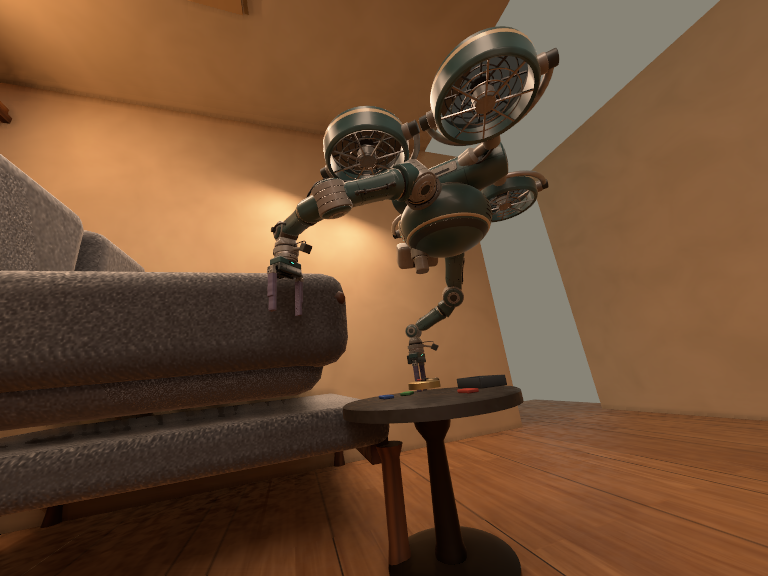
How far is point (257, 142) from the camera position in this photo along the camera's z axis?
8.000 feet

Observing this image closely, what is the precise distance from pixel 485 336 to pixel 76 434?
98.42 inches

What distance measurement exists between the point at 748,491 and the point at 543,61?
1600 millimetres

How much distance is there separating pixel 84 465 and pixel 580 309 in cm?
357.3

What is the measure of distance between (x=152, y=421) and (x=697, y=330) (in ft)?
11.26

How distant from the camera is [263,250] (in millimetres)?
2154

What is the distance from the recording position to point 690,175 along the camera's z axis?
6.924ft

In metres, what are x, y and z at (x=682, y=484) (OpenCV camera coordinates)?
(1.176, 0.774, 1.102)

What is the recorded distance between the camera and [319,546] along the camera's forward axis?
0.95 m

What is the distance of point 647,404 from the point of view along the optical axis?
7.793 feet

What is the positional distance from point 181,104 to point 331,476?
9.758ft

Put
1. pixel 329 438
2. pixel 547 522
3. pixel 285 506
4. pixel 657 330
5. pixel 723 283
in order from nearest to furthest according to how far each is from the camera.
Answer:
1. pixel 329 438
2. pixel 547 522
3. pixel 285 506
4. pixel 723 283
5. pixel 657 330

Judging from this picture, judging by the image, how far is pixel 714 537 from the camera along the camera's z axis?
0.79 m

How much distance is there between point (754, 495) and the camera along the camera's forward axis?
97.2 centimetres

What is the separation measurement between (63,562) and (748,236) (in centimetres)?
392.0

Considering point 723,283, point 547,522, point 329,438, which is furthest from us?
point 723,283

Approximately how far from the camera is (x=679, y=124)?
7.113 ft

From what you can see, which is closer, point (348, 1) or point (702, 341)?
point (348, 1)

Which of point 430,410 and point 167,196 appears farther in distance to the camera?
point 167,196

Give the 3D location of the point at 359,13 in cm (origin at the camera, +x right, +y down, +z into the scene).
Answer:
(-15.9, -178.3, 181.7)

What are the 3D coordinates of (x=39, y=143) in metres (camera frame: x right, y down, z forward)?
(-2.372, -0.995, 1.926)

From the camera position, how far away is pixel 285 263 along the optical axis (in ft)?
2.48
